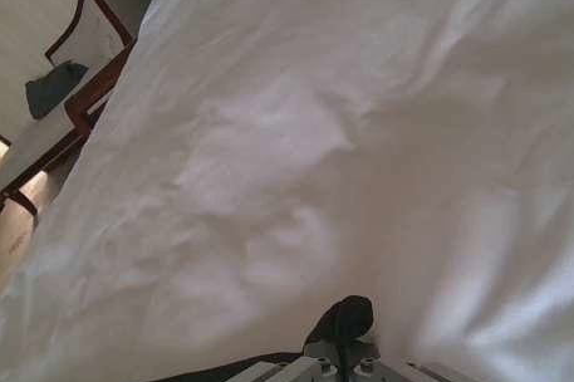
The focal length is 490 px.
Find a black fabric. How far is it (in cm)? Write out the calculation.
Position in the image: (45, 91)
Edge pixels: (29, 104), (77, 64)
Apparent span = sqrt((77 - 29)^2 + (104 - 64)^2) = 62 px
Actual span: about 44.0 cm
Distance = focal length * actual span / apparent span = 490 * 44.0 / 62 = 347.7 cm
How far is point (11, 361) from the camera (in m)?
0.509
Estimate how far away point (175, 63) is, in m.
0.761
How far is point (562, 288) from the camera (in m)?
0.195
